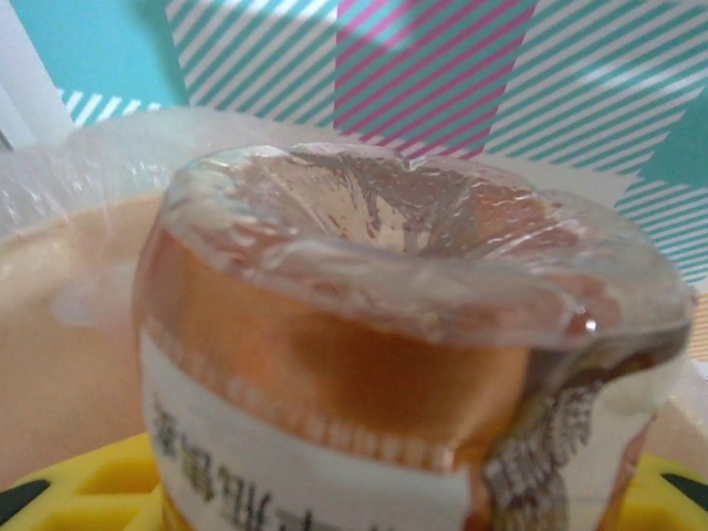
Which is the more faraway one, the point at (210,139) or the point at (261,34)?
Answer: the point at (261,34)
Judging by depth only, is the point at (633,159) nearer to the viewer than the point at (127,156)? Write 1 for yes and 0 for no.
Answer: 0
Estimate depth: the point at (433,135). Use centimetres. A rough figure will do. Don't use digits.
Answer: twenty-five centimetres
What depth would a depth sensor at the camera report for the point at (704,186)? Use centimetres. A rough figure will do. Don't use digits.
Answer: twenty-four centimetres
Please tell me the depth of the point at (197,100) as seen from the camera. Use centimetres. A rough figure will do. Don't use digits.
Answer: twenty-five centimetres
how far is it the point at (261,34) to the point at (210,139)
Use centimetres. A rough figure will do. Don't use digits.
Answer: nine centimetres
